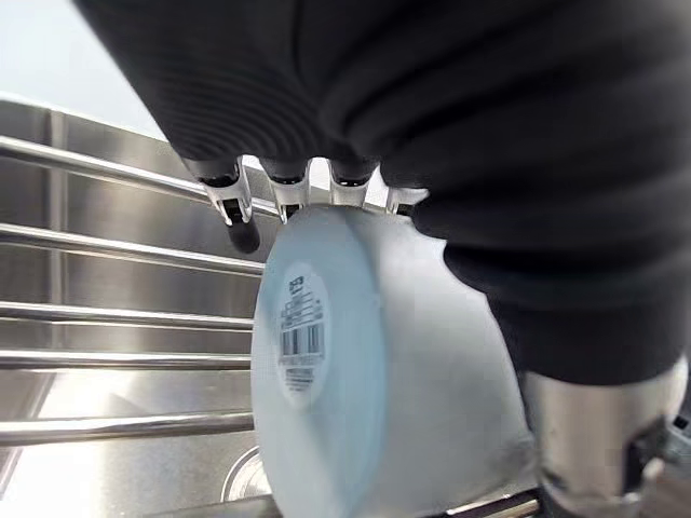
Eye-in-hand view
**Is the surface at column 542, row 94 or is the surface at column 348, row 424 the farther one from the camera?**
The surface at column 348, row 424.

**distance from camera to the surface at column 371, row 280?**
7.7 cm.

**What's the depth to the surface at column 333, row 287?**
9.0 cm.

